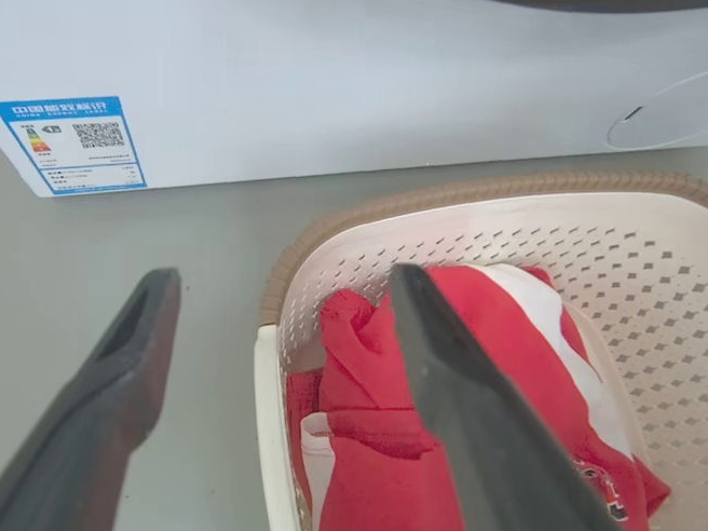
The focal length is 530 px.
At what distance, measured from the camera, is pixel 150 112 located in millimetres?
290

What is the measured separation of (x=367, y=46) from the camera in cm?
26.5

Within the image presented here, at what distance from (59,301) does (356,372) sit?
0.783 ft

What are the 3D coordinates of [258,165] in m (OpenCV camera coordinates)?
(-0.071, -0.074, 0.376)

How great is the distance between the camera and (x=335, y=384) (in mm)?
338

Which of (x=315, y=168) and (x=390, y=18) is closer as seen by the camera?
(x=390, y=18)

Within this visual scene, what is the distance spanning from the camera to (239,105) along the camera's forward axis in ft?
0.983

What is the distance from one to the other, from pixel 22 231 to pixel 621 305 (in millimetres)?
466

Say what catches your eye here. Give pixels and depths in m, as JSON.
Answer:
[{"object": "basket", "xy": [695, 317], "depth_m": 0.371}]

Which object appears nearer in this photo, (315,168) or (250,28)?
(250,28)

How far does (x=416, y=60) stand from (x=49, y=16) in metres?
0.186

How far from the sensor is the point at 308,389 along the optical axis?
34.7 cm

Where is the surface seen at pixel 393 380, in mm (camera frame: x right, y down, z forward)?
(22, 66, 322)

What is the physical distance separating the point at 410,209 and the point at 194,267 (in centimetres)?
18.8

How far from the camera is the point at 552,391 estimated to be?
356 millimetres

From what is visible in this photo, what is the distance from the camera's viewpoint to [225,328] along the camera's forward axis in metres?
0.396

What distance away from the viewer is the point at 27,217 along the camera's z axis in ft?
1.333

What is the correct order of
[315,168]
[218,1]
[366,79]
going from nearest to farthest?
[218,1] → [366,79] → [315,168]
